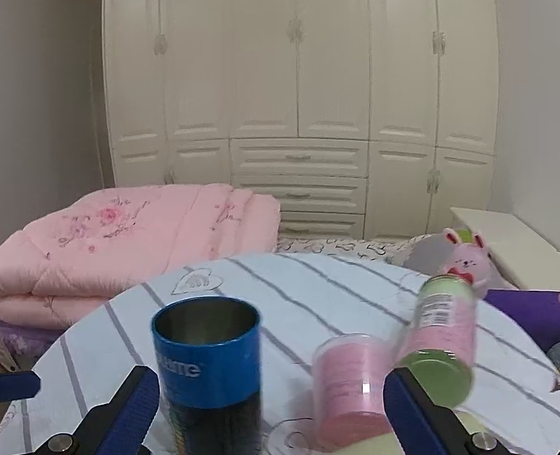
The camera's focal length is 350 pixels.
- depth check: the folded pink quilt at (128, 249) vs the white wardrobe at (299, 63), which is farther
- the white wardrobe
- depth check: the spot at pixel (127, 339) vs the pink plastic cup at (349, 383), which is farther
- the spot at pixel (127, 339)
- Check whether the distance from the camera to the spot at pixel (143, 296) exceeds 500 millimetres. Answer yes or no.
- no
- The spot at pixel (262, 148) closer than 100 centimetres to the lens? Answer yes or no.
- no
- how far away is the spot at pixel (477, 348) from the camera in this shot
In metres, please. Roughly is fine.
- about 0.30 metres
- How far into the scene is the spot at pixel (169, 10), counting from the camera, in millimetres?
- about 1711 millimetres
